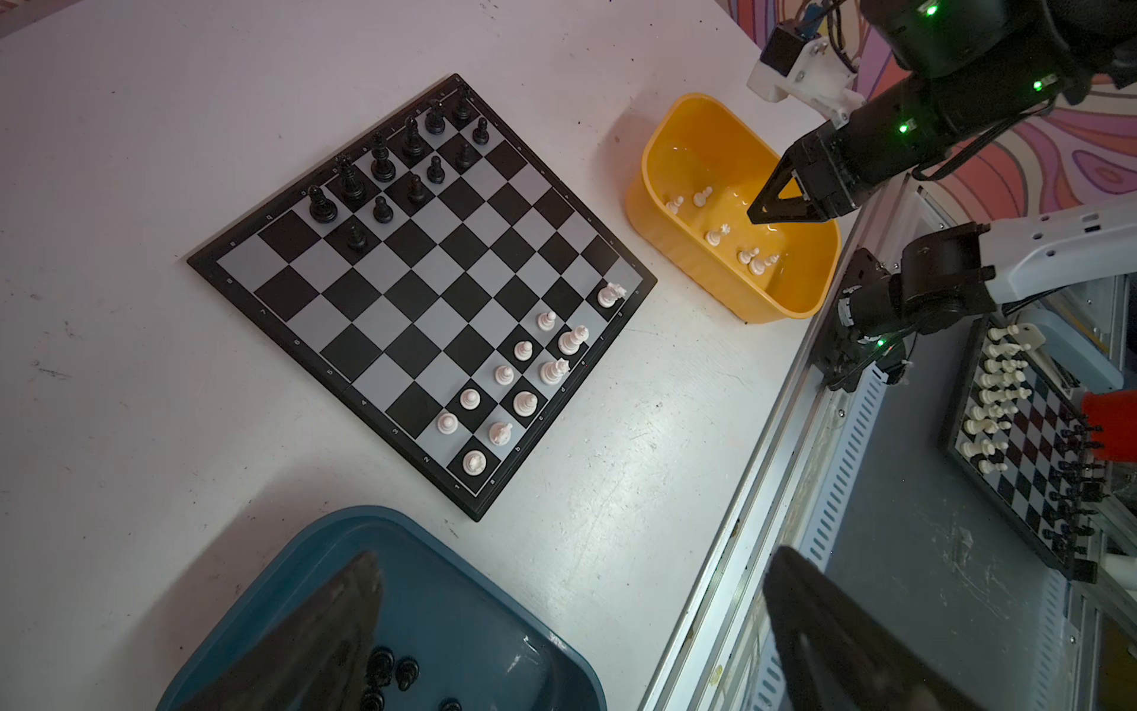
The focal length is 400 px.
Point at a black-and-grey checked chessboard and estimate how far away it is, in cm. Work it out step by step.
Location: (400, 319)
Edges: (319, 165), (572, 394)
Span in pixels = sqrt((572 - 319)**2 + (394 - 165)**2) = 341 px
True span ~ 28.5 cm
Depth = focal length * true span / span in pixels = 400 * 28.5 / 341 = 33.4 cm
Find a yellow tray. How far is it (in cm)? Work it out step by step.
Location: (704, 149)
Edges: (649, 141), (825, 293)
Span in pixels = sqrt((825 - 649)**2 + (293 - 141)**2) = 233 px
True span ~ 25.4 cm
Depth = focal length * true span / span in pixels = 400 * 25.4 / 233 = 43.6 cm
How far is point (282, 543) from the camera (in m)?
0.288
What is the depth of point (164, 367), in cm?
28.7
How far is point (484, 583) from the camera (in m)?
0.265
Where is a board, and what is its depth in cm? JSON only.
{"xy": [1024, 490], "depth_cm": 52.9}
